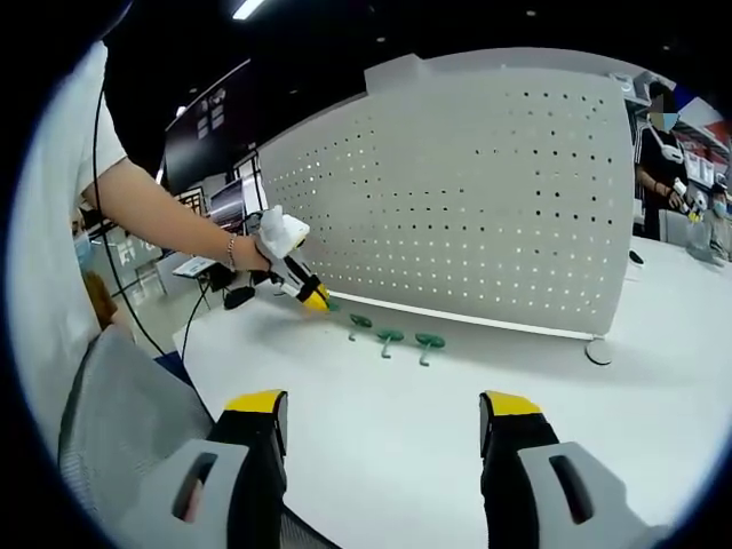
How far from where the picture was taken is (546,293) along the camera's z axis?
28.1 centimetres

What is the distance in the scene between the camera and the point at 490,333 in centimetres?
33.6

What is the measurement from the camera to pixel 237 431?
0.065m

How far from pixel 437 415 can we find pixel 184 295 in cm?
387.2

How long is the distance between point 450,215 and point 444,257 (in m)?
0.066

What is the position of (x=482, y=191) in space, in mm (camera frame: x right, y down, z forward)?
(133, -116, 280)

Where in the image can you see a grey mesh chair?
[125,423]

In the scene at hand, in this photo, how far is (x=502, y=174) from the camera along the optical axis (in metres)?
0.255

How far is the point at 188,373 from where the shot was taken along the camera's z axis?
1.050 feet

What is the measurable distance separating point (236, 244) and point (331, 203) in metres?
0.189

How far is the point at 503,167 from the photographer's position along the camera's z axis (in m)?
0.249

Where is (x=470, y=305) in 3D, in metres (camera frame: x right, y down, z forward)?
(0.143, 0.039, 0.360)

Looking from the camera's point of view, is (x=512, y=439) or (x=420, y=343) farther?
(x=420, y=343)

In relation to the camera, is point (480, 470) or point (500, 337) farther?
point (500, 337)

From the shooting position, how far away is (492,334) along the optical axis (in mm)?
332

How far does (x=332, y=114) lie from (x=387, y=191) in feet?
0.585

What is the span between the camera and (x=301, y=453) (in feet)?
0.647

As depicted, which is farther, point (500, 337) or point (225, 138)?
point (225, 138)
